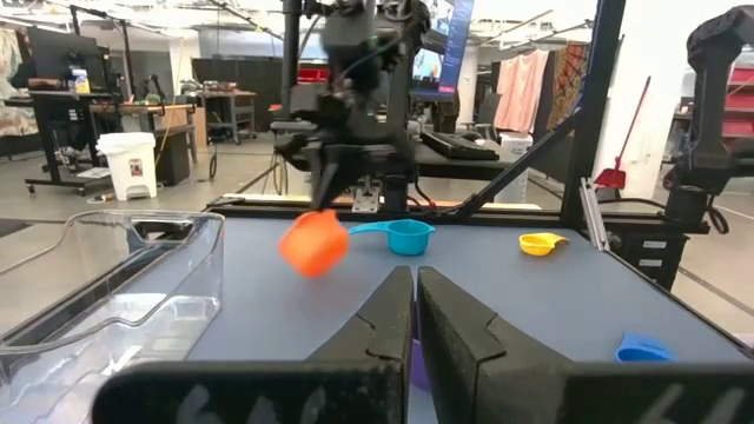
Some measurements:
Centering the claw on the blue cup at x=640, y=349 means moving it 9.3 inches right and 7.3 inches down.
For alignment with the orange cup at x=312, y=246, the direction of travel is left.
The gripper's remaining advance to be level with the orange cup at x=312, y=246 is 11.8 inches.
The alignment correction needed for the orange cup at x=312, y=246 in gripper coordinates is 3.5 inches left and 5.0 inches down.
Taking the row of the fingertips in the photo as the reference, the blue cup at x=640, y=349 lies below it.
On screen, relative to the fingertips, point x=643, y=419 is lower.
